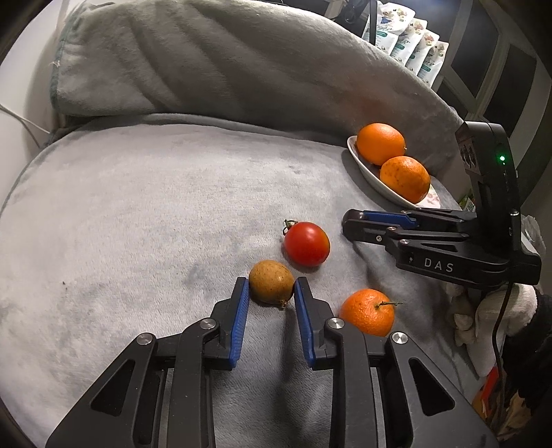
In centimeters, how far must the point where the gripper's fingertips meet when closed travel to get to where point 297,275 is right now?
2.5

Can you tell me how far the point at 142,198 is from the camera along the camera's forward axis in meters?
0.152

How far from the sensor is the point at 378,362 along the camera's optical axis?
6.1 cm

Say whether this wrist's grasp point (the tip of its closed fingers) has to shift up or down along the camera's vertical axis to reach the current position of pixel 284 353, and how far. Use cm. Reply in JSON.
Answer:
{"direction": "down", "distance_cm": 3.7}

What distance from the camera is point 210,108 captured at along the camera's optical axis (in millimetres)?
247

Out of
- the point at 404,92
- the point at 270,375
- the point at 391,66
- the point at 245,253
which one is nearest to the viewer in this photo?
the point at 270,375

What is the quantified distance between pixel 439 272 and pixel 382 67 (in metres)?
0.306

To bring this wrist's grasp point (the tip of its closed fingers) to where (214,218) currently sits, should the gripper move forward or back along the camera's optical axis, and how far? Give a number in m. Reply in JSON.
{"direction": "forward", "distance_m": 0.030}

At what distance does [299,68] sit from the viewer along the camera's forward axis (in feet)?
0.695

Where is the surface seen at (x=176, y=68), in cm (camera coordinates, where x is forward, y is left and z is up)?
(18.5, 11.7, 19.7)

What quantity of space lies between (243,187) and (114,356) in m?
0.171

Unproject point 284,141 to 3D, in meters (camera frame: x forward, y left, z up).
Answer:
(0.279, -0.018, 0.122)

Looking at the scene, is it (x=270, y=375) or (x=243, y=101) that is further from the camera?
(x=243, y=101)

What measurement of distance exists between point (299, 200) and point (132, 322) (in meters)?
0.174

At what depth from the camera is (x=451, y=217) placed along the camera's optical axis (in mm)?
148

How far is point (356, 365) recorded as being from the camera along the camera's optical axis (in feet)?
0.172

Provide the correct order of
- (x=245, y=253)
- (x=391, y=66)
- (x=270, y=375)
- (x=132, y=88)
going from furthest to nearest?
1. (x=391, y=66)
2. (x=132, y=88)
3. (x=245, y=253)
4. (x=270, y=375)

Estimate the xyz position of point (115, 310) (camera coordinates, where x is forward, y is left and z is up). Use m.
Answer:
(0.092, 0.091, -0.048)

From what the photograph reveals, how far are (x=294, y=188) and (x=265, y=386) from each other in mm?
178

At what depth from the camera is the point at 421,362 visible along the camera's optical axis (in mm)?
48

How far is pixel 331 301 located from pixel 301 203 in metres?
0.097

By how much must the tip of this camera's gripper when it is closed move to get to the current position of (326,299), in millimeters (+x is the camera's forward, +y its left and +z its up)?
(9, -39, -15)

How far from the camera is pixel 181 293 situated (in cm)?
11.5

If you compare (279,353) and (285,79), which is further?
(285,79)

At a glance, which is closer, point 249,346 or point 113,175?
point 249,346

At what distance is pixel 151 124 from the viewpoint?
0.233 m

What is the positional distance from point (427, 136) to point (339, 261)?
0.408 meters
